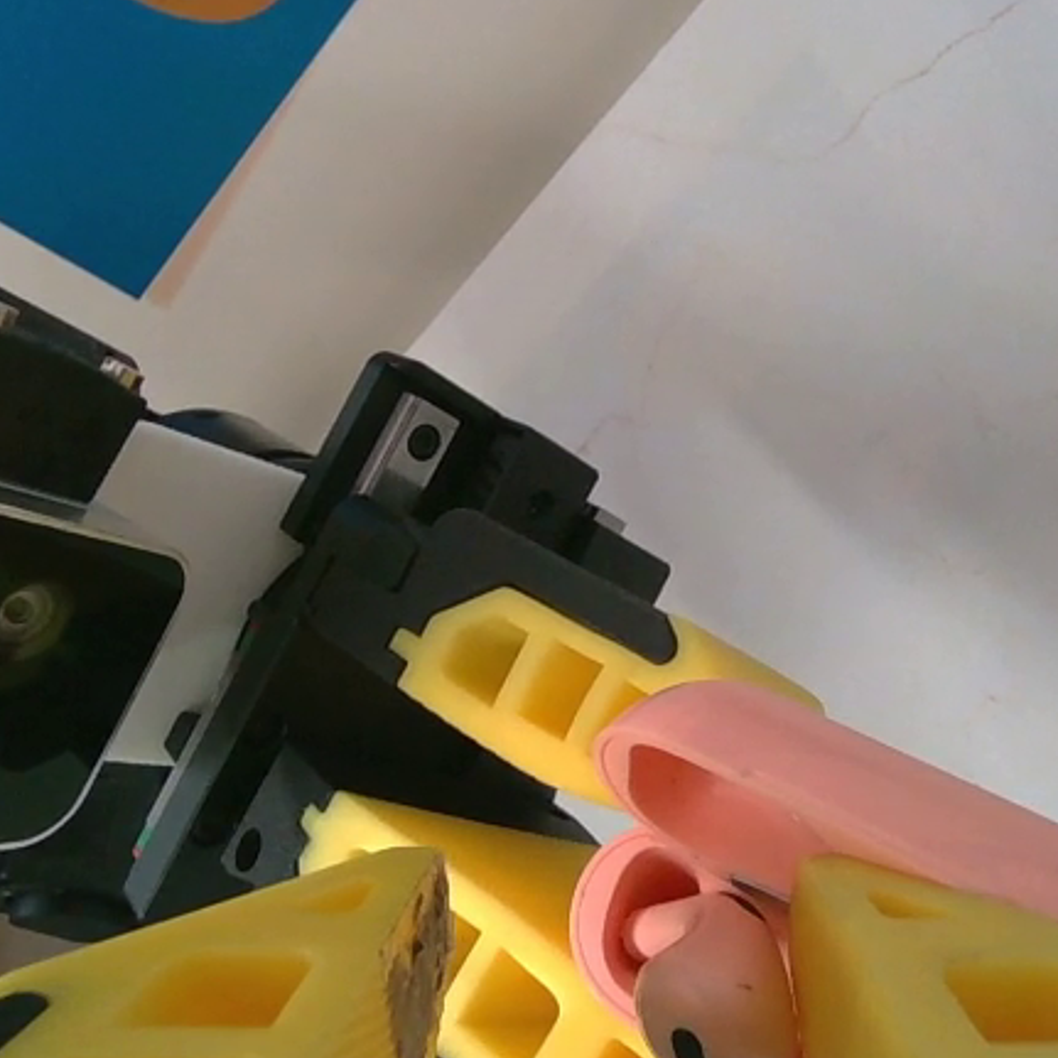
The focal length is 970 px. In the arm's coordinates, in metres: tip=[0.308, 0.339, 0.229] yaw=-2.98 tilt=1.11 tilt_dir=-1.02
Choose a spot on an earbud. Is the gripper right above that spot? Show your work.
Earbud: at (718, 1032)
Where the gripper would land: (683, 908)
Gap right in the picture ≈ 0.009 m
Gap up in the picture ≈ -0.012 m
Picture right, in the arm's axes = (cos(yaw), sin(yaw)) = (cos(-2.98), sin(-2.98)) = (-0.987, -0.161)
Picture up, in the arm's axes = (-sin(yaw), cos(yaw)) = (0.161, -0.987)
Move = gap right × picture right + gap up × picture up = 0.009 × (-0.987, -0.161) + (-0.012) × (0.161, -0.987) = (-0.011, 0.010) m
Target = tip + move = (0.308, 0.339) + (-0.011, 0.010) = (0.297, 0.349) m
Length of the move = √((-0.011)² + 0.010²) = 0.015 m
Lined up (within 0.02 m)? 0.015 < 0.02, so yes
